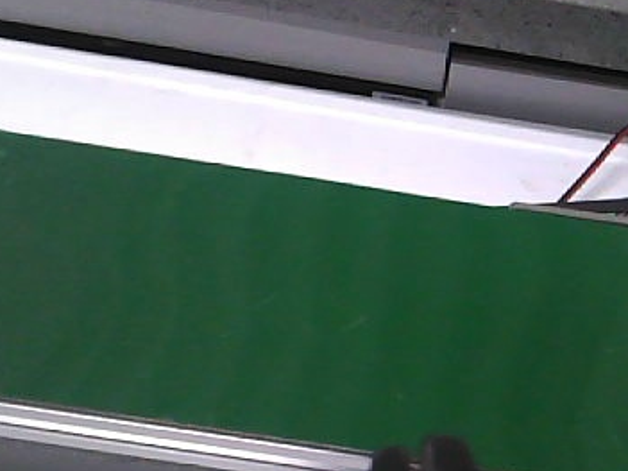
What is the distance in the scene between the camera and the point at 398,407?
0.319 metres

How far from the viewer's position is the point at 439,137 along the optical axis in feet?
1.840

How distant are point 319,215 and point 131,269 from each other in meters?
0.084

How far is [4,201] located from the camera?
1.285 ft

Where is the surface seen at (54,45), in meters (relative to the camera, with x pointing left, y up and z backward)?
(0.170, 0.125, -0.615)

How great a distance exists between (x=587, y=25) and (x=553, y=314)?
231 millimetres

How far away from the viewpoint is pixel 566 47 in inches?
20.68

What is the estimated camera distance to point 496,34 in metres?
0.530

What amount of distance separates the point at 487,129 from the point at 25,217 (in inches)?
11.97

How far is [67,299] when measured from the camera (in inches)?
13.82

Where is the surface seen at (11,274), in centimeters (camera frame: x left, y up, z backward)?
(11.7, -1.6, -36.0)

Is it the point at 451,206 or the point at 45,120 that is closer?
the point at 451,206

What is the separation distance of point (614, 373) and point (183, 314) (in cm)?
17.0

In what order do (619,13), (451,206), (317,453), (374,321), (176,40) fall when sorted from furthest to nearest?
(176,40) > (619,13) > (451,206) > (374,321) > (317,453)

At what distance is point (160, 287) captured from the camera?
0.359m

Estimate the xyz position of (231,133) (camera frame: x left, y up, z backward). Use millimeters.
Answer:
(50, 62, -551)

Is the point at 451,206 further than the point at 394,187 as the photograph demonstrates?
No

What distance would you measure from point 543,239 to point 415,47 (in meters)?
0.216

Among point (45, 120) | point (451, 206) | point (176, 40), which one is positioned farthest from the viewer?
point (176, 40)

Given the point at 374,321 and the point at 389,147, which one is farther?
the point at 389,147

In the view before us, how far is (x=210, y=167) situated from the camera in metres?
0.415

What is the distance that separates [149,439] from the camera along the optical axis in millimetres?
312

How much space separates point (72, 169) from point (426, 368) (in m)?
0.186
